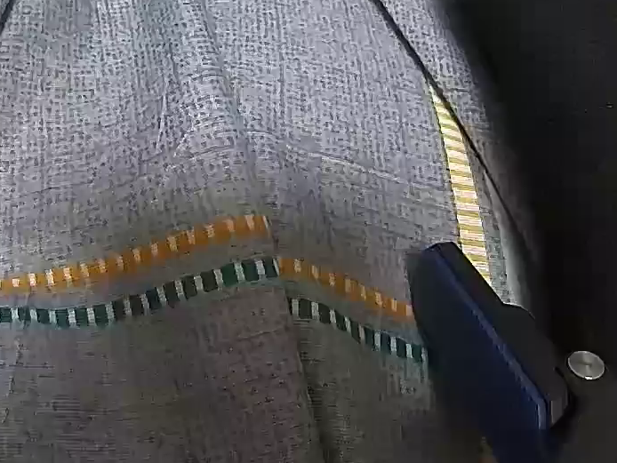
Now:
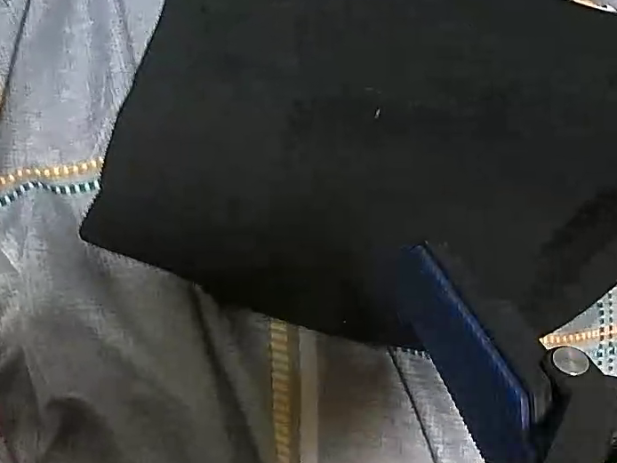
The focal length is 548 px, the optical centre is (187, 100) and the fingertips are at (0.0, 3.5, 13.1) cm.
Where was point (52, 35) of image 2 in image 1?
[70, 14]
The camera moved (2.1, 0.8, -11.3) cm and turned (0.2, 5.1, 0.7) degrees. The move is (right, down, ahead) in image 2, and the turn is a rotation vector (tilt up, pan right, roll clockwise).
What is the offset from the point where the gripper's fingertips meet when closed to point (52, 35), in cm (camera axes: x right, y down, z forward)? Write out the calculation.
Same point in image 1: (70, 14)
Lens distortion: too large to triangulate
Depth: about 25.8 cm
Right of the camera = (x - centre x) * depth / focal length = (52 - 187) * 25.8 / 548 = -6.4 cm
Down from the camera = (y - centre y) * depth / focal length = (35 - 100) * 25.8 / 548 = -3.1 cm
Offset = (right, down, depth) - fingertips = (-6.4, -3.1, 25.8) - (0.0, 3.5, 13.1) = (-6.4, -6.6, 12.7) cm
Would closing now pinch that exact spot? no
